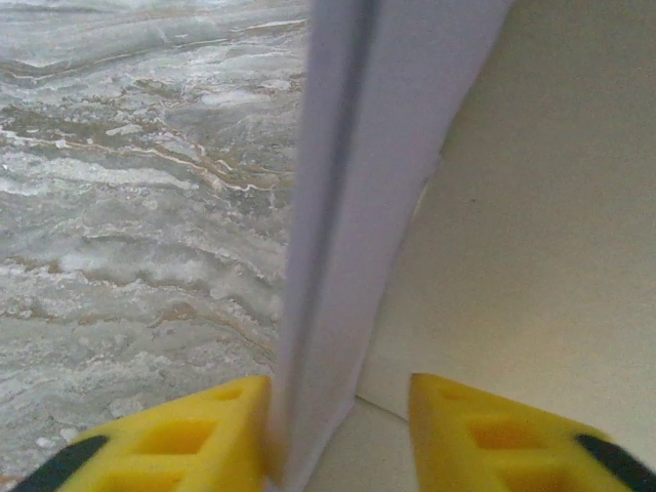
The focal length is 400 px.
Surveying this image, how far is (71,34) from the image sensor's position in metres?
0.26

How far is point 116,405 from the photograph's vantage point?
0.385 feet

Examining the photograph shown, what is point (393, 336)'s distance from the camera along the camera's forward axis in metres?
0.10

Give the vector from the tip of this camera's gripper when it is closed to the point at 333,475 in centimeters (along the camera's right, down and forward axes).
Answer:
(-0.1, 2.9, 1.9)

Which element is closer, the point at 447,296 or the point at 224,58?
the point at 447,296

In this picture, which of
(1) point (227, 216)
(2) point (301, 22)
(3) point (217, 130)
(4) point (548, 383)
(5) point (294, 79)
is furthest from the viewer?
(2) point (301, 22)

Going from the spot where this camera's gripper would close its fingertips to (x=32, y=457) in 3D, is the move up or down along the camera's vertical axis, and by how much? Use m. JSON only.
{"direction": "down", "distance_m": 0.021}

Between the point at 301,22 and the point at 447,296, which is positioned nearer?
the point at 447,296

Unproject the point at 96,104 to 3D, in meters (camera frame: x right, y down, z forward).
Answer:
(-0.126, -0.076, 0.213)

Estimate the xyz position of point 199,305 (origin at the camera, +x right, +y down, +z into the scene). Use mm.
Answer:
(-47, 21, 142)

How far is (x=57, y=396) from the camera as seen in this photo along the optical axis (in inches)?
4.61

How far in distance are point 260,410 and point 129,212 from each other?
12.0cm

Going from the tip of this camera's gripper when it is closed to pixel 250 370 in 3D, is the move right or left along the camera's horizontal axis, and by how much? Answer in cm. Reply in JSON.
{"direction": "left", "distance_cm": 2.8}

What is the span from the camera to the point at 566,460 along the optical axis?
56mm

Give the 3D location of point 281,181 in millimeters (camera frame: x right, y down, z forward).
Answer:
(-24, -30, 190)

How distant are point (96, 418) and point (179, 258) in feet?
0.20

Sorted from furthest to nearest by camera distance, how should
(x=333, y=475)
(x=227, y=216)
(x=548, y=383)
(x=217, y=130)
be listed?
(x=217, y=130), (x=227, y=216), (x=333, y=475), (x=548, y=383)

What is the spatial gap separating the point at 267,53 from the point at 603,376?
0.27m

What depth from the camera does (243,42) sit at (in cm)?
28.0

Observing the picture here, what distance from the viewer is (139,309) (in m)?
0.14

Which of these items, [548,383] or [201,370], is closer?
[548,383]

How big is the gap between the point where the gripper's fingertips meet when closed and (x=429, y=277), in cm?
3.5

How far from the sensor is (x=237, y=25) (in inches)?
11.75

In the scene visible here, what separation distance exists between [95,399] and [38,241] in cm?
7.2

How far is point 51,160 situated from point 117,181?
34mm

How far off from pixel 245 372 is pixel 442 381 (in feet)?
0.23

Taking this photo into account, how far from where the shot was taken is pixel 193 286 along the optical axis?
0.482 feet
